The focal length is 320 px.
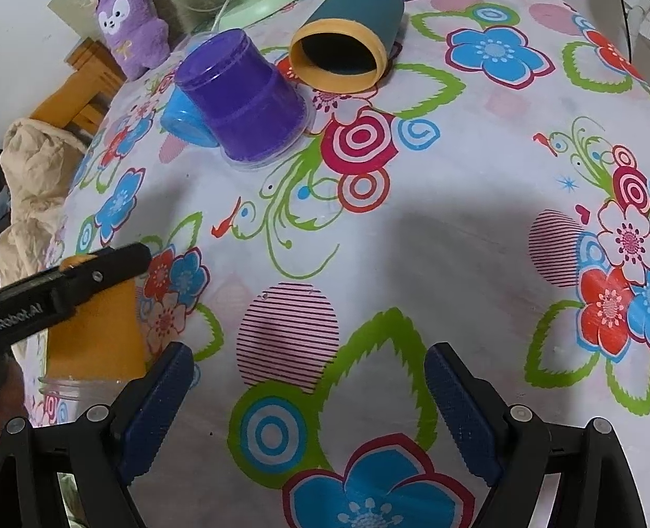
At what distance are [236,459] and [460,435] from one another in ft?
0.380

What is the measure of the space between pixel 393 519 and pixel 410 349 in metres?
0.078

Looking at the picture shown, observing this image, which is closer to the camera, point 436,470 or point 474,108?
point 436,470

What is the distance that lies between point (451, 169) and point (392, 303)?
0.076m

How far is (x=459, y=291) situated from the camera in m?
0.131

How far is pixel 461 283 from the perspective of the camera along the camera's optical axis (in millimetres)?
132

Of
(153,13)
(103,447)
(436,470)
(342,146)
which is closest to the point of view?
(103,447)

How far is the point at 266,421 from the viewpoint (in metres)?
0.142

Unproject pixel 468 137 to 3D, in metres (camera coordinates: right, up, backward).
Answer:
(0.080, 0.069, -0.155)

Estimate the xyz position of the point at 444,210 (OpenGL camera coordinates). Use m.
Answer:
(0.058, 0.026, -0.147)

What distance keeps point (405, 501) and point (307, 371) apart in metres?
0.076

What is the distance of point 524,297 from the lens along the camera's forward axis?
11.8cm

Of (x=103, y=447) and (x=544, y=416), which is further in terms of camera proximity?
(x=544, y=416)

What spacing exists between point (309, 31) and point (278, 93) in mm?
46

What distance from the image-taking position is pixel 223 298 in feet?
0.590

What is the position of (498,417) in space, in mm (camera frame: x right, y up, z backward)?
(46, -40, -68)

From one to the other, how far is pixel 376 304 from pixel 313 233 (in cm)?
5.3

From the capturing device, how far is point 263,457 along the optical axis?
0.444ft

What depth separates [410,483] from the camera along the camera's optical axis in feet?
0.354

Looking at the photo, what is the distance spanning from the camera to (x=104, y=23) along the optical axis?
13.74 inches

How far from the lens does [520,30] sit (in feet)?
0.552

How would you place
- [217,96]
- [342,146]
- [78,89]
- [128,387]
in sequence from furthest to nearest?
[78,89], [342,146], [217,96], [128,387]
